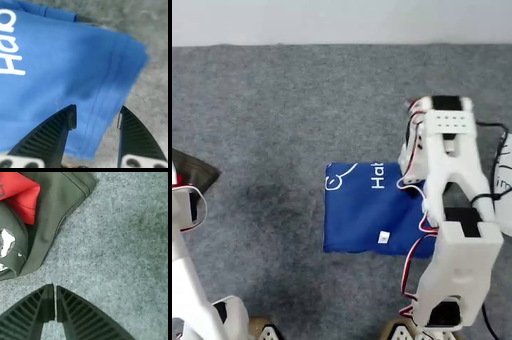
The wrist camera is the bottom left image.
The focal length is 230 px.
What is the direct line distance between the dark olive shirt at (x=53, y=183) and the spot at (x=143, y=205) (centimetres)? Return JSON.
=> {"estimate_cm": 9.2}
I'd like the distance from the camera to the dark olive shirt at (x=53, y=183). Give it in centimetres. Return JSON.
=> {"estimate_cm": 23.2}
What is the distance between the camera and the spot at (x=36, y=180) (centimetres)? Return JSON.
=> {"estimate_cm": 23.7}
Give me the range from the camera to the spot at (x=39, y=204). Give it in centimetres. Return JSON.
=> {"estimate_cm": 23.6}
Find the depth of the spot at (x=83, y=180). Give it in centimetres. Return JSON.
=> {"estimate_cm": 22.9}
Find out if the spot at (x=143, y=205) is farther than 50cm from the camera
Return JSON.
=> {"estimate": false}
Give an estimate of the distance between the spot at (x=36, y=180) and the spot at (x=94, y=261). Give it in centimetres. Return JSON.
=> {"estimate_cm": 10.3}
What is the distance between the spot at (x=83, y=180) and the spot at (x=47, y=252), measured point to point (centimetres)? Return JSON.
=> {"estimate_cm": 8.1}
